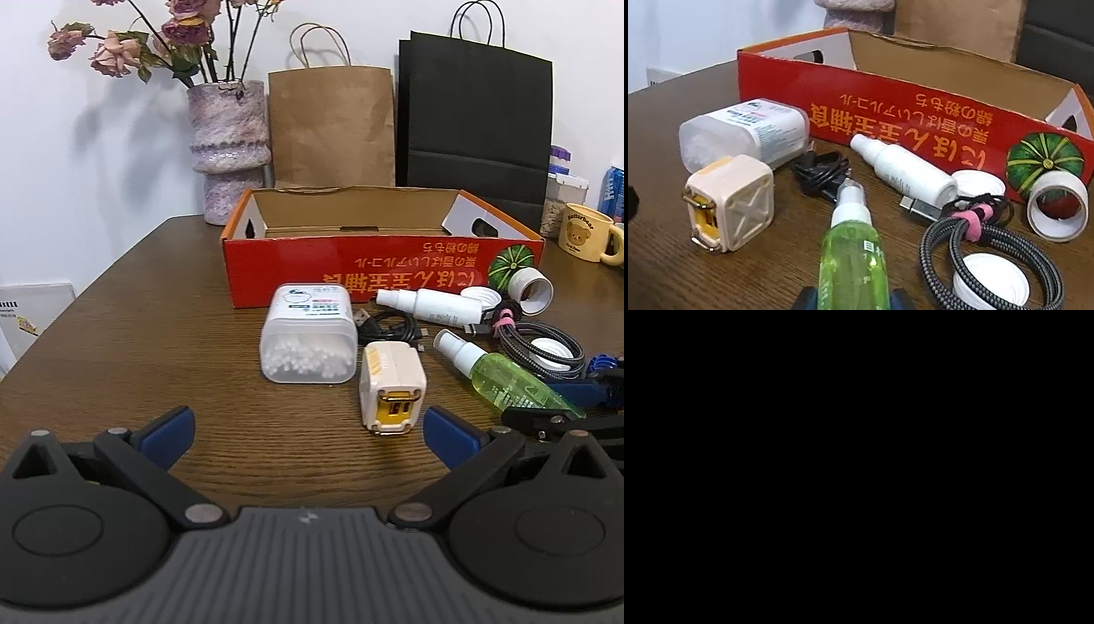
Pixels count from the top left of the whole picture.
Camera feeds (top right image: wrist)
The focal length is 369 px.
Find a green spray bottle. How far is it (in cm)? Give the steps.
Location: (854, 287)
Edges: (817, 287), (888, 287)
Apparent size = 888 - 817 = 71 px
Real size: about 2.6 cm
Depth = focal length * real size / apparent size = 369 * 2.6 / 71 = 13.5 cm
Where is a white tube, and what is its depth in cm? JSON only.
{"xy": [1056, 207], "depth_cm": 24.8}
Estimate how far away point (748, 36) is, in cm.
80.3
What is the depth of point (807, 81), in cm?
29.8
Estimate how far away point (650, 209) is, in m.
0.227
